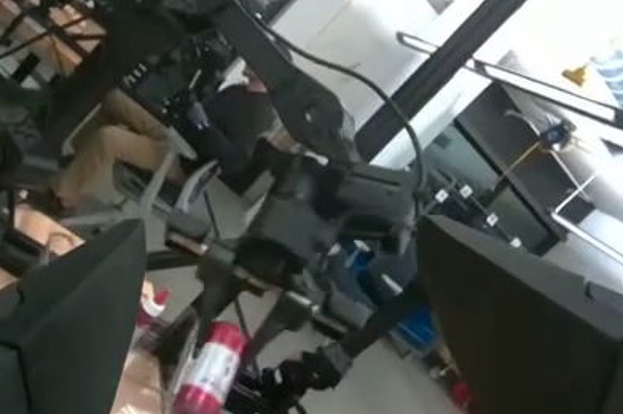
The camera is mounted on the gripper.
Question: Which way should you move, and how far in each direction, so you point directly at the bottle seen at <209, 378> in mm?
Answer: 35 mm to the left; 233 mm down.

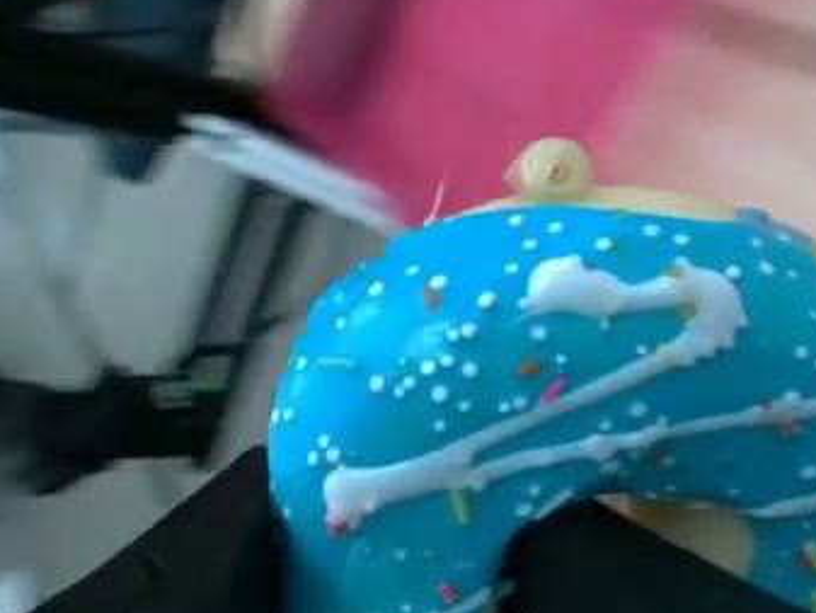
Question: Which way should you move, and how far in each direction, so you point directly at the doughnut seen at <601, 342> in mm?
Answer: 17 mm to the right; 30 mm up.

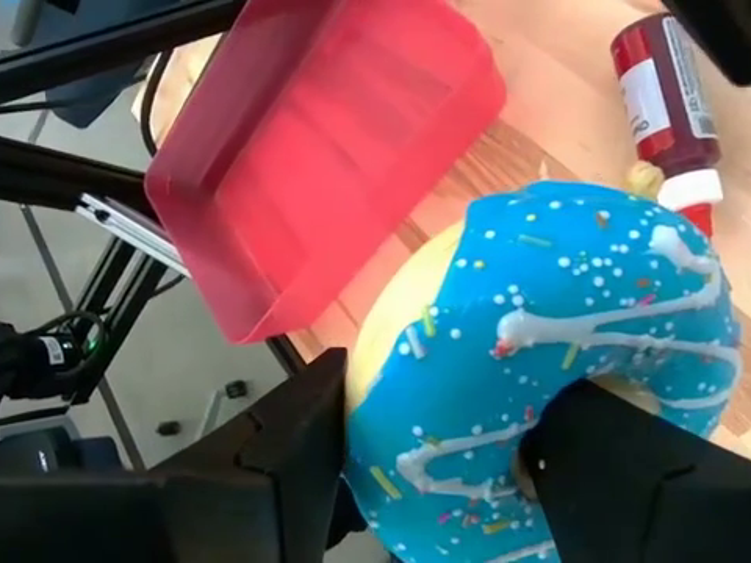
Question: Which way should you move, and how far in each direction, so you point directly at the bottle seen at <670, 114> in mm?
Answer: 126 mm to the right; 47 mm up.

